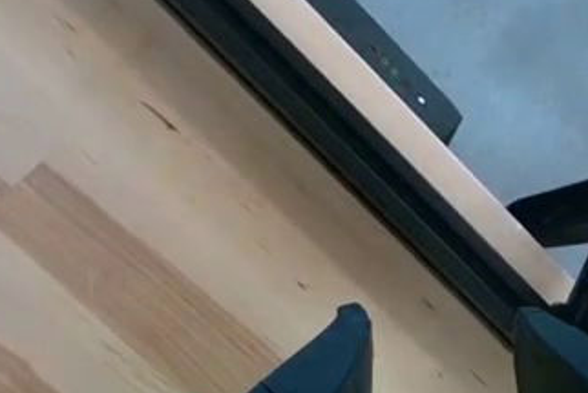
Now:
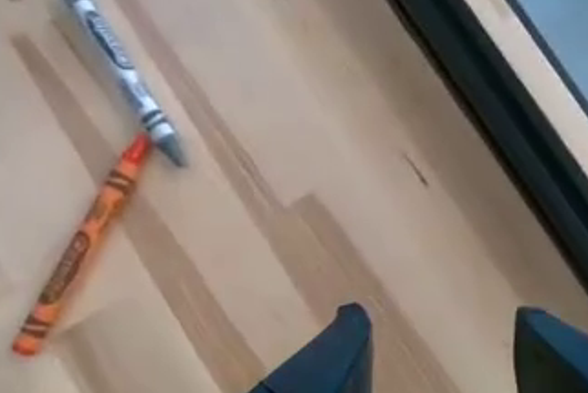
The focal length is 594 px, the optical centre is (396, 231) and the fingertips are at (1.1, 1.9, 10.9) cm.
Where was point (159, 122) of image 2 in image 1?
out of view
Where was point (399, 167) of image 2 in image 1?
[137, 115]
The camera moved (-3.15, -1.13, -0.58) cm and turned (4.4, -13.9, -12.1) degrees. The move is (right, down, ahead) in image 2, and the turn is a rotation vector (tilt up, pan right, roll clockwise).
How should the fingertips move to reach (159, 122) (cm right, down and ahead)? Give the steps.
Same point in image 1: out of view, so can't triangulate
Depth ≈ 23.0 cm
Right of the camera = (x - centre x) * depth / focal length = (159 - 396) * 23.0 / 594 = -9.2 cm
Down from the camera = (y - centre y) * depth / focal length = (122 - 231) * 23.0 / 594 = -4.2 cm
From the fingertips = (right, down, depth) - fingertips = (-9.2, -4.2, 23.0) - (1.1, 1.9, 10.9) = (-10.3, -6.1, 12.1) cm
Is that point where the fingertips would close? no
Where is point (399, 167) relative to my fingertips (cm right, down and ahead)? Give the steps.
Same point in image 1: (137, 115)
Lens distortion: small
Without the rotation = (137, 115) rotated by (-4.4, 13.9, 12.1) degrees = (319, 135)
Shift in x = 319 - 399 = -80 px
Pixels from centre = 319 - 396 = -77 px
Depth = (focal length * move right - pixels from centre * move ahead) / shift = (594 * (-3.15) - (-77) * (-0.58)) / (-80) = (-1871.1 - 44.66) / (-80) = -1915.76 / (-80) = 23.9 cm
Right of the camera = (x - centre x) * depth / focal length = (399 - 396) * 23.9 / 594 = 0.1 cm
Down from the camera = (y - centre y) * depth / focal length = (167 - 231) * 23.9 / 594 = -2.6 cm
From the fingertips = (right, down, depth) - fingertips = (0.1, -2.6, 23.9) - (1.1, 1.9, 10.9) = (-1.0, -4.5, 13.0) cm
Is that point where the fingertips would close? no
